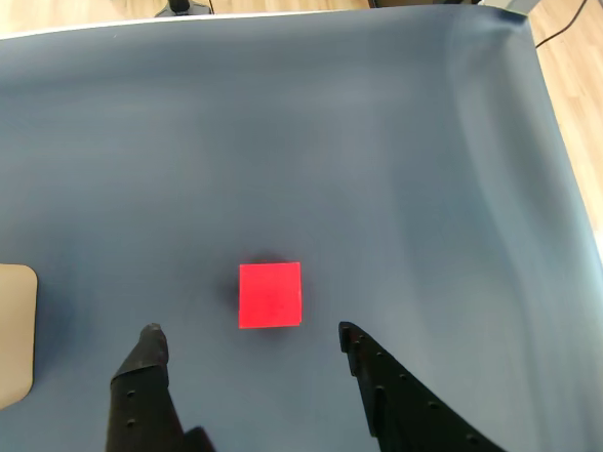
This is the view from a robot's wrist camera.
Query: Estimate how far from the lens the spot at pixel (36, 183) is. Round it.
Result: The spot at pixel (36, 183) sits about 22 cm away.
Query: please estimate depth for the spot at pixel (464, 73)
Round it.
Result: That's 28 cm.
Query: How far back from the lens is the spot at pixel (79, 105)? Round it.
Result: I'd say 23 cm.
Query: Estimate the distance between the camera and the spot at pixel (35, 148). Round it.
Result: Maybe 23 cm.
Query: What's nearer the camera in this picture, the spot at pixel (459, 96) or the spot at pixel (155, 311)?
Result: The spot at pixel (155, 311), by the look of it.
